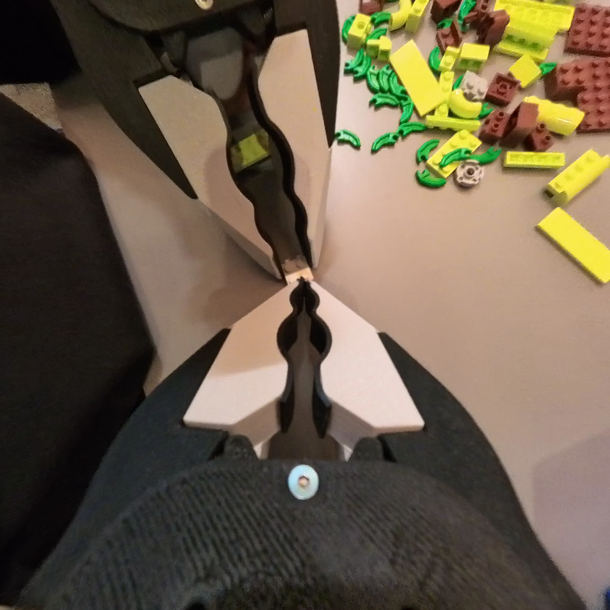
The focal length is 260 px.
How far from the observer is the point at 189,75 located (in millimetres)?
112

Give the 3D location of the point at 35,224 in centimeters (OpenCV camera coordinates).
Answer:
(-15.4, -4.6, 14.6)

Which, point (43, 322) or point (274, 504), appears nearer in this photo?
point (274, 504)

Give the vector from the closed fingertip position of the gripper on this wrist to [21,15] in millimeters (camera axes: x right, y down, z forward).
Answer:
(-177, -167, 7)

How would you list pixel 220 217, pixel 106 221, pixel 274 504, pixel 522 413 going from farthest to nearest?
pixel 106 221 → pixel 522 413 → pixel 220 217 → pixel 274 504

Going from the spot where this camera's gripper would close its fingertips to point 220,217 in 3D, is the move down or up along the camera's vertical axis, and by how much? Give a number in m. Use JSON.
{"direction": "up", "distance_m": 0.028}

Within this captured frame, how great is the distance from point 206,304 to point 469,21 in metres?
0.25

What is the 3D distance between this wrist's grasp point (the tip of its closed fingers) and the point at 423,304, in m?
0.07

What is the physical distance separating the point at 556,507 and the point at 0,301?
304mm

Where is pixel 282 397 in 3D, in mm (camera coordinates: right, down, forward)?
(-6, 26, 71)

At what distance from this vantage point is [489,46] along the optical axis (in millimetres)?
168

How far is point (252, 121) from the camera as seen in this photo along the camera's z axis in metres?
0.18

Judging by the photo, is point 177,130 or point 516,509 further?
point 177,130

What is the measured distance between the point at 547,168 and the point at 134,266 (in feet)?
0.90

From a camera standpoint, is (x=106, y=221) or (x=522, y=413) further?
(x=106, y=221)

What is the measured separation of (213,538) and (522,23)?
29.1cm

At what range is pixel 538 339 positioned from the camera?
149 mm

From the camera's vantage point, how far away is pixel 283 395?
0.07 meters

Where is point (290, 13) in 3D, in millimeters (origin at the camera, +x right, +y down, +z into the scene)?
(-5, -107, 94)

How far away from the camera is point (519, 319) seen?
0.496 feet

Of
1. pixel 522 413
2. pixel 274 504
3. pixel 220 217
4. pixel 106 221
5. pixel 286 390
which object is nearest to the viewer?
pixel 274 504

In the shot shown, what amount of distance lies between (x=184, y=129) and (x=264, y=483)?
4.90 inches

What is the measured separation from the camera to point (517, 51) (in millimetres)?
167

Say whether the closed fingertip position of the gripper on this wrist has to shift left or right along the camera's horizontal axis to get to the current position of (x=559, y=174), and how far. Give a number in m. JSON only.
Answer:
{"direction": "right", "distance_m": 0.153}

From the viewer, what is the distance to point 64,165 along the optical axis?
0.17 m

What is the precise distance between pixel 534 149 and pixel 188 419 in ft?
0.75

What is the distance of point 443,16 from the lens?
6.83 inches
